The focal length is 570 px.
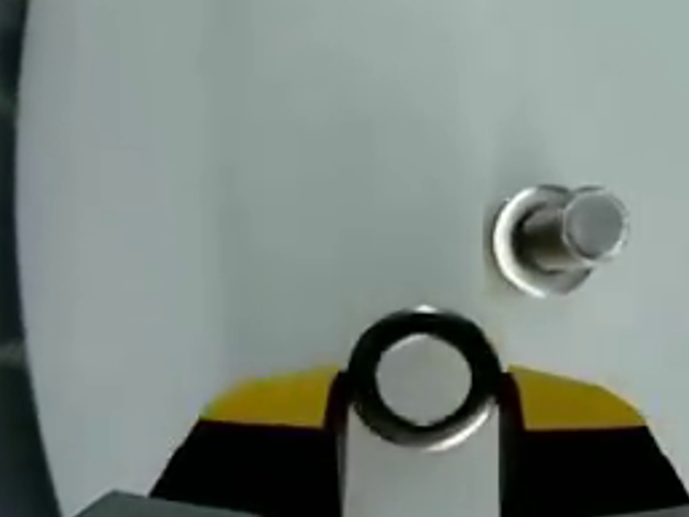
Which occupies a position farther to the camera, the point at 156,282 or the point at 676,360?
the point at 156,282

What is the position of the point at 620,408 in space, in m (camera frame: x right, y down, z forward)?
(0.047, 0.029, 0.090)

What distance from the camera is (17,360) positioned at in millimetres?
234

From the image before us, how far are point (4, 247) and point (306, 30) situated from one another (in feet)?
0.569

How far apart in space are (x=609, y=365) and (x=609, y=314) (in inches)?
0.74

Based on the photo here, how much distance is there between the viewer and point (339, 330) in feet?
0.657

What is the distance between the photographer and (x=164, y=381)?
210mm

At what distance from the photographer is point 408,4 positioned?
7.84 inches

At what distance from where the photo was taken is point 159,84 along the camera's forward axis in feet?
0.698

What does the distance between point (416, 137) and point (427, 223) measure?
3.1cm

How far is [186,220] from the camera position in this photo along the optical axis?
209 mm

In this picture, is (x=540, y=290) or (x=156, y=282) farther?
(x=156, y=282)

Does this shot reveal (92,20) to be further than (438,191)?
Yes

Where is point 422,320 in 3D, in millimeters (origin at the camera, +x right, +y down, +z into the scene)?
(18, 15, 135)

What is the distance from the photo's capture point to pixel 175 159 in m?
0.211

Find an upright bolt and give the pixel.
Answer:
(561, 237)

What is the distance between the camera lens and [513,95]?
0.193 m

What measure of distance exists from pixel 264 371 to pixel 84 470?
0.322ft

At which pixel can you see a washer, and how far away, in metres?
(427,376), 0.196 metres
